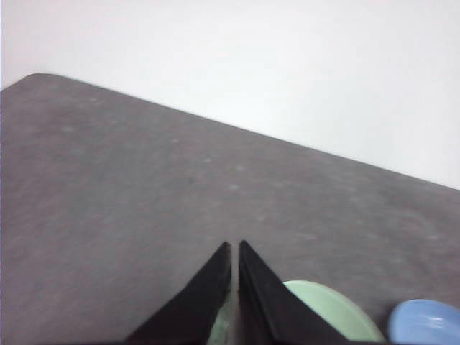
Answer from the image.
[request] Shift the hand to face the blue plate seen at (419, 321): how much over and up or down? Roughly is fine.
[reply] Jog 24 cm right and 26 cm down.
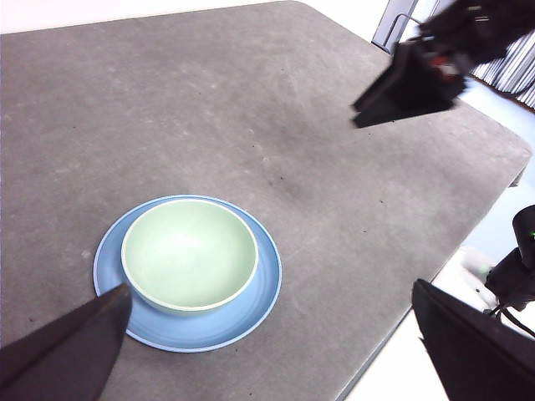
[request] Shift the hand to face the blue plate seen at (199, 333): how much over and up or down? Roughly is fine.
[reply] Jog 8 cm left and 19 cm down.
